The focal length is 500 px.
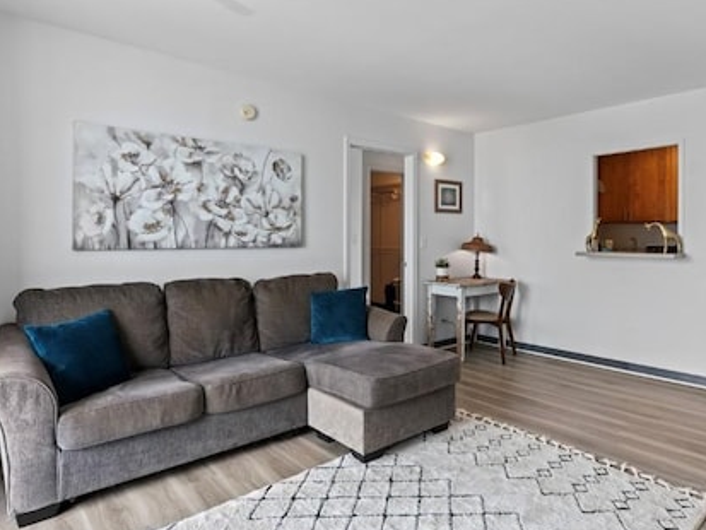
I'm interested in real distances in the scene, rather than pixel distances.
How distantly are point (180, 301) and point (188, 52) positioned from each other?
1.68m

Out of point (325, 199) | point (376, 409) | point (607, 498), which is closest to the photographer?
point (607, 498)

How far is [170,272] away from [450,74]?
2.49 m

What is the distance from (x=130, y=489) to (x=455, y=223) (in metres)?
3.98

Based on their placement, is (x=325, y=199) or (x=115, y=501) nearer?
(x=115, y=501)

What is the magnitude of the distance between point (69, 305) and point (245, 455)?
4.36 ft

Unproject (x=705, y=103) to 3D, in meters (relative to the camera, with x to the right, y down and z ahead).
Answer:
(2.90, -1.33, 3.65)

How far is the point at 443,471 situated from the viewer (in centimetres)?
263

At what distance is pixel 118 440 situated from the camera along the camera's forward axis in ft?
8.50

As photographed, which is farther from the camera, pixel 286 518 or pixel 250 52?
pixel 250 52

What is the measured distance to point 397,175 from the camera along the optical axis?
7300 mm

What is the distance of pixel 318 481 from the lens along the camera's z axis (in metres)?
2.61

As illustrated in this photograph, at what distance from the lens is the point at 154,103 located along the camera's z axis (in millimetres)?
3534

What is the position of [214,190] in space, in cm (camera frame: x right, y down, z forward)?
(-99, -55, 378)

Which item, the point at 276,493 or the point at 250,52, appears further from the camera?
the point at 250,52

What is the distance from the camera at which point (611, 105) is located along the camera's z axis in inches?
168

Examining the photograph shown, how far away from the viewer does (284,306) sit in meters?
3.79

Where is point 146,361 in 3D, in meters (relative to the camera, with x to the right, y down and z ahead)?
(-1.21, 0.57, 3.23)

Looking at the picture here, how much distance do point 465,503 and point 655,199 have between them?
12.8 ft

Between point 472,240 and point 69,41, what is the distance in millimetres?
4025

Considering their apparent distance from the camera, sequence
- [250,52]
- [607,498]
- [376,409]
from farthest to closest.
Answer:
[250,52], [376,409], [607,498]

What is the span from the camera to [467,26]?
9.14ft

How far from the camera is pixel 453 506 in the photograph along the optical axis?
2.29m
